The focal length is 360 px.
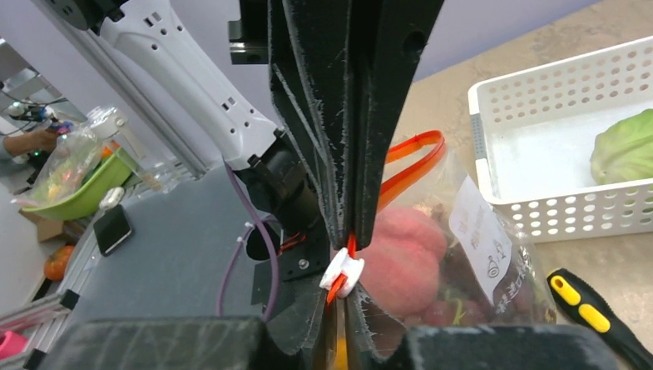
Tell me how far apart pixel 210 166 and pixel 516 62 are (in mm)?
639

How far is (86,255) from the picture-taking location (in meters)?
0.774

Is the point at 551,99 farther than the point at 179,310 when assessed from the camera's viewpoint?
No

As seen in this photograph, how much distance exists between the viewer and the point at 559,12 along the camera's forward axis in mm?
643

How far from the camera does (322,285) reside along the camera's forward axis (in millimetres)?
119

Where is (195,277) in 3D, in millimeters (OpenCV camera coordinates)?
(-202, 144, 563)

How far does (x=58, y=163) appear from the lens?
1.107 metres

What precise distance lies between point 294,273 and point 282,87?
0.348 meters

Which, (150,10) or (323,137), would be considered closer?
(323,137)

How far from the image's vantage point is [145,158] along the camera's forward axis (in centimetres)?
80.6

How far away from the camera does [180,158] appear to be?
78.5 cm

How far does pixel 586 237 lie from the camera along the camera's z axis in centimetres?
34.3

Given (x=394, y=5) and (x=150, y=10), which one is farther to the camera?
(x=150, y=10)

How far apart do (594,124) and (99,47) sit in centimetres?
77.1

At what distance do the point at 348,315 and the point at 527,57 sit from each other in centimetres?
64.5

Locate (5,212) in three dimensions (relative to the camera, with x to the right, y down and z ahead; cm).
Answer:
(-207.7, 18.2, 239.6)

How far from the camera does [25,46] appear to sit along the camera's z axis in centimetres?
73.7
